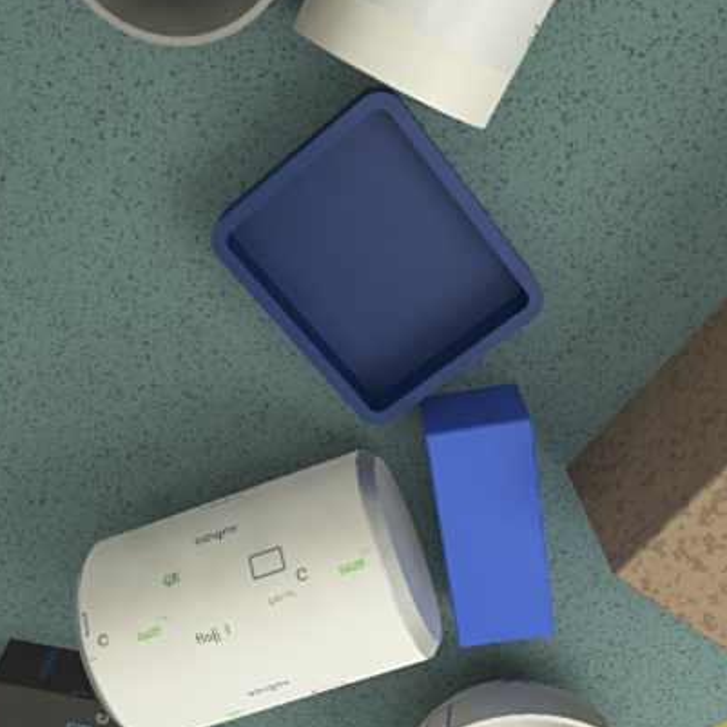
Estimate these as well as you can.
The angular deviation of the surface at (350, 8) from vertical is 52 degrees.
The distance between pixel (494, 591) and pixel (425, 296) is 10.8cm.
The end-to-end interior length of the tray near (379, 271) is 7.9cm.
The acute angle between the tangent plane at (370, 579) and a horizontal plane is 24 degrees.
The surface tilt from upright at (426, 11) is 88 degrees.
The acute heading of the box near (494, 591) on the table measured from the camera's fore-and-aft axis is 7 degrees.
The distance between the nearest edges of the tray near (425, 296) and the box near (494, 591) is 0.6cm.
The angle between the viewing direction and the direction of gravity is 22 degrees.
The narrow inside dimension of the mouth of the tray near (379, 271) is 6.5cm.
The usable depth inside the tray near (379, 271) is 1.5cm.
